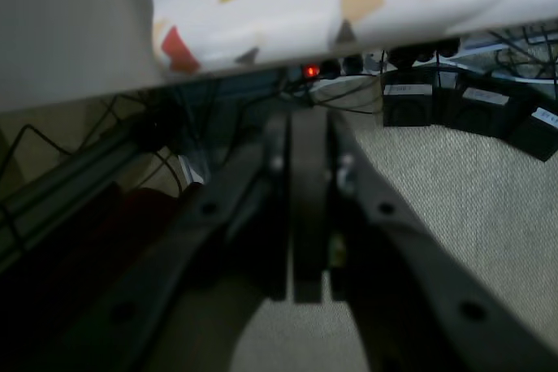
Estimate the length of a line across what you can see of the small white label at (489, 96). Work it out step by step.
Physical size ~ 7.8 cm
Edge pixels: (464, 92), (507, 100)
Size in pixels = sqrt((507 - 464)**2 + (100 - 92)**2) = 44 px
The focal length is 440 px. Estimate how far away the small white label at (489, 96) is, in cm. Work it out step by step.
Depth = focal length * physical size / size in pixels = 440 * 7.8 / 44 = 78.0 cm
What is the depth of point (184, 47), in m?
0.131
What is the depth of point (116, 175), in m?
0.681
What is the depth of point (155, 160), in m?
0.791
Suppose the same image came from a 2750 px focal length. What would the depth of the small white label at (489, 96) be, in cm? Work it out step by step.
Depth = focal length * physical size / size in pixels = 2750 * 7.8 / 44 = 487.5 cm
